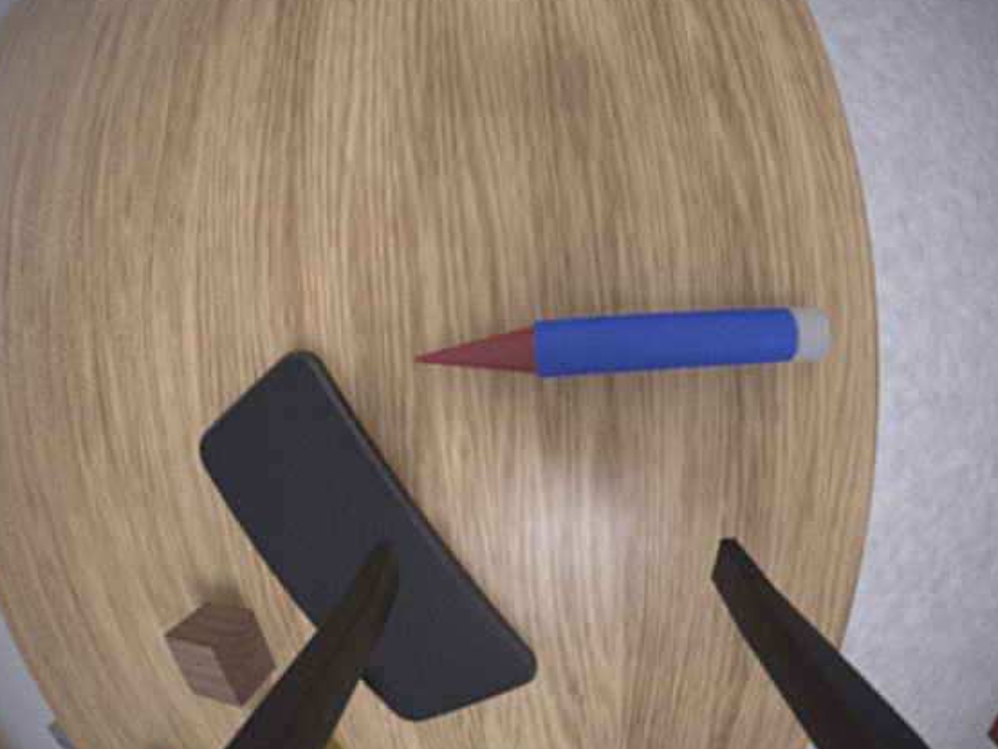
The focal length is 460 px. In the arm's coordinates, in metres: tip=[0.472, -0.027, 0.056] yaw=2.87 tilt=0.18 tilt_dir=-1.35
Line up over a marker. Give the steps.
Marker: at (646, 342)
Going straight down, the gripper lands at: (561, 523)
Gap right in the image ≈ 0.024 m
Gap up in the image ≈ 0.063 m
Image right, in the arm's axes = (cos(yaw), sin(yaw)) = (cos(2.87), sin(2.87)) = (-0.963, 0.268)
Image up, in the arm's axes = (-sin(yaw), cos(yaw)) = (-0.268, -0.963)
Move = gap right × image right + gap up × image up = 0.024 × (-0.963, 0.268) + 0.063 × (-0.268, -0.963) = (-0.040, -0.054) m
Goal = tip + move = (0.472, -0.027) + (-0.040, -0.054) = (0.432, -0.081) m
Length of the move = √((-0.040)² + (-0.054)²) = 0.067 m
Already lined up (within 0.02 m)? 0.067 ≥ 0.02, so no
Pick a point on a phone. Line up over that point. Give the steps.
Phone: at (329, 524)
Going straight down, the gripper lands at: (561, 523)
Gap right in the image ≈ -0.083 m
Gap up in the image ≈ -0.003 m
Image right, in the arm's axes = (cos(yaw), sin(yaw)) = (cos(2.87), sin(2.87)) = (-0.963, 0.268)
Image up, in the arm's axes = (-sin(yaw), cos(yaw)) = (-0.268, -0.963)
Move = gap right × image right + gap up × image up = -0.083 × (-0.963, 0.268) + (-0.003) × (-0.268, -0.963) = (0.081, -0.019) m
Goal = tip + move = (0.472, -0.027) + (0.081, -0.019) = (0.553, -0.046) m
Length of the move = √(0.081² + (-0.019)²) = 0.083 m
Already lined up (within 0.02 m)? 0.083 ≥ 0.02, so no
